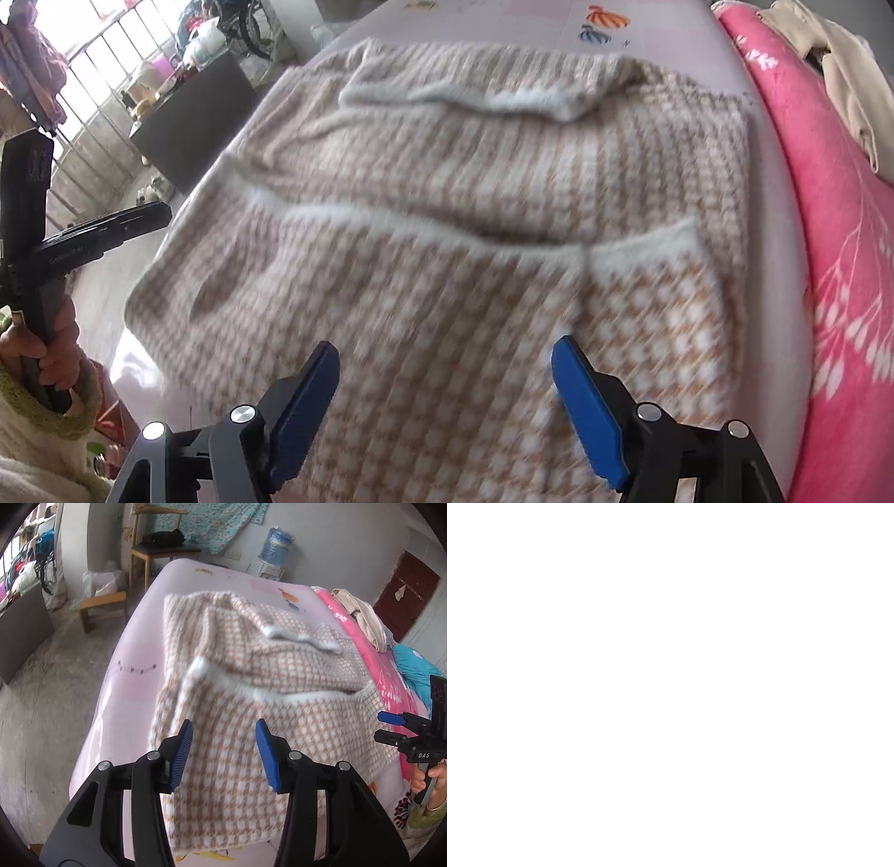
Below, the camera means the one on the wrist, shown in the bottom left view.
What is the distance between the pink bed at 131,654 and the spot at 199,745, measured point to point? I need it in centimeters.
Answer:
15.1
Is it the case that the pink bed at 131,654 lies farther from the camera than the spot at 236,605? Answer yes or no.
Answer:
no
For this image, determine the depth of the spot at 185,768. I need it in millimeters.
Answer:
132
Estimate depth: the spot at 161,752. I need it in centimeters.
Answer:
8.0
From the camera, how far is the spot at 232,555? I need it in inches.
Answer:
56.9
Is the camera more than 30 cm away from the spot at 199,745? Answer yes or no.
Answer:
no
